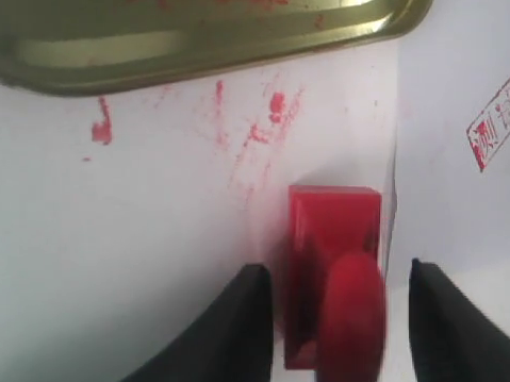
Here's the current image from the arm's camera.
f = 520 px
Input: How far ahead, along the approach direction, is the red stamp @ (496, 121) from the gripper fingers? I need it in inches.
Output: 4 inches
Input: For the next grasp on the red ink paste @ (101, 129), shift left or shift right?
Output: Left
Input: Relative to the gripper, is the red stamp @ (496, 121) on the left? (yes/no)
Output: No
